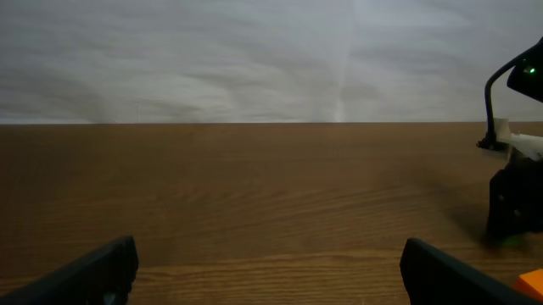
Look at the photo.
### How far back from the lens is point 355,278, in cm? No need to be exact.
Somewhere near 29 cm.

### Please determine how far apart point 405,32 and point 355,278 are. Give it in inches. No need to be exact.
It comes to 21 in.

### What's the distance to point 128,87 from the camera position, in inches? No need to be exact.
The depth is 23 in.

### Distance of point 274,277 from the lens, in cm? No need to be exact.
I'd say 29 cm.

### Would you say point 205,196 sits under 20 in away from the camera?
yes

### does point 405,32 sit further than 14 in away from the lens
yes

